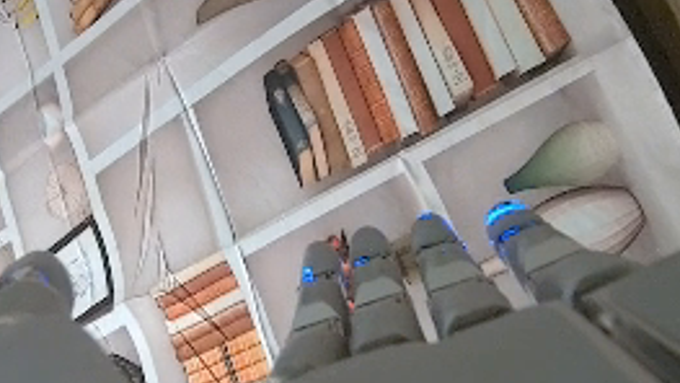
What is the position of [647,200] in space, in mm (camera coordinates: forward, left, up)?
(507, -233, -7)

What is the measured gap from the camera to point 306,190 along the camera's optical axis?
576 millimetres

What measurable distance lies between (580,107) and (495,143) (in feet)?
0.220

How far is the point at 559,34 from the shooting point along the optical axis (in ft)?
1.686

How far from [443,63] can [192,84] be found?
0.265 meters

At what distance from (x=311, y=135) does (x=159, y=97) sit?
192 millimetres

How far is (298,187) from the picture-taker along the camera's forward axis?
579mm

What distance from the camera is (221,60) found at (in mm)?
613

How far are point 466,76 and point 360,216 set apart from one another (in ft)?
0.485

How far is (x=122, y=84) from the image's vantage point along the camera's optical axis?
650 mm

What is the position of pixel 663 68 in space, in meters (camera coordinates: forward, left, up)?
(0.542, -0.259, 0.093)

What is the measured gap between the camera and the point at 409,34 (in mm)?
559

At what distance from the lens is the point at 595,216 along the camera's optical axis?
511 millimetres

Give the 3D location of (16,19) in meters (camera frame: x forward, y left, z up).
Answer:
(0.711, 0.439, 0.216)

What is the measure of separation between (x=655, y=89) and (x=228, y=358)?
43.6 cm

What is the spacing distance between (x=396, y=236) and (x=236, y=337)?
195 mm

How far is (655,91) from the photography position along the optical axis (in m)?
0.496

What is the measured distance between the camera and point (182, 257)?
609mm
